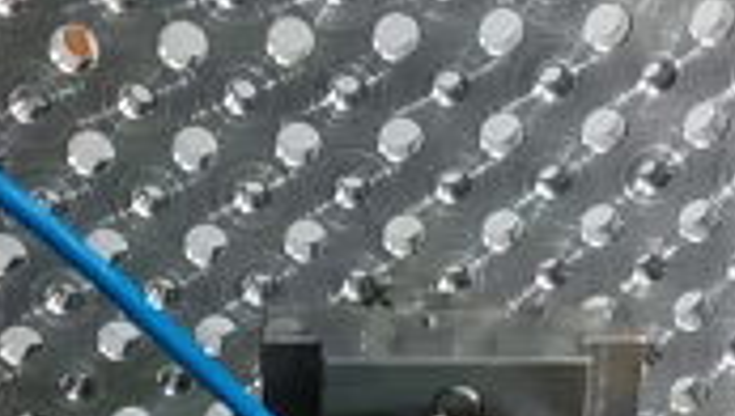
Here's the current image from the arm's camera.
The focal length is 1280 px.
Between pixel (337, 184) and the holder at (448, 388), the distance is 4.5 inches.
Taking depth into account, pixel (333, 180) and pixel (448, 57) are 1.4 inches apart.
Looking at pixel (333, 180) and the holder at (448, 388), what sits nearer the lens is the holder at (448, 388).
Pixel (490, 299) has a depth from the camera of 10.8 inches.
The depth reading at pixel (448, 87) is 10.2 inches.
